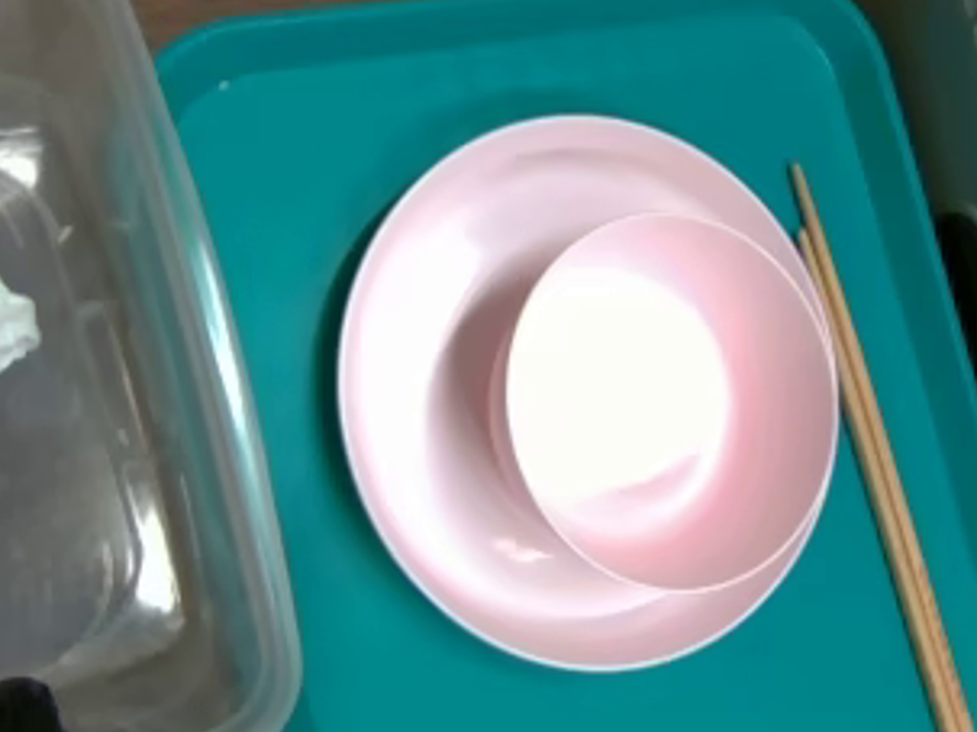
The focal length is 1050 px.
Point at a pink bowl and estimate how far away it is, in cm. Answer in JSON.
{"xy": [672, 385], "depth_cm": 37.8}
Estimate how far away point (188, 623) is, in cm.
30.2
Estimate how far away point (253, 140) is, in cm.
33.6
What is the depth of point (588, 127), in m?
0.361
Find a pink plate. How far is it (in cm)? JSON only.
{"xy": [562, 172], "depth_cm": 36.4}
